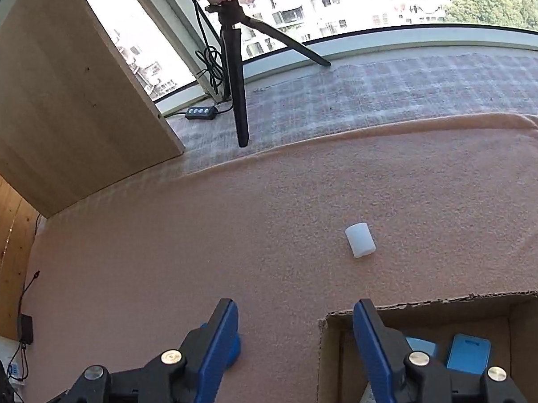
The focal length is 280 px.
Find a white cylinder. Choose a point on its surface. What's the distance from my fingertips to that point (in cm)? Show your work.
Where the fingertips would meet: at (296, 311), depth ≈ 12.9 cm
White cylinder: at (361, 240), depth ≈ 23.9 cm
Ahead = object depth - fingertip depth = 23.9 - 12.9 = 11.0 cm
Right of the fingertips ≈ 5.8 cm
Down from the fingertips ≈ -3.3 cm
Total distance = √(ahead² + right² + down²) = √(11.0² + 5.8² + (-3.3)²) = 12.9 cm
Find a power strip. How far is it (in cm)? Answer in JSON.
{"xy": [202, 113], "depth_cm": 40.1}
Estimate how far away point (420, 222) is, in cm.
23.6
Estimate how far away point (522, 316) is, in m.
0.149
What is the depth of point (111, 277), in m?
0.345
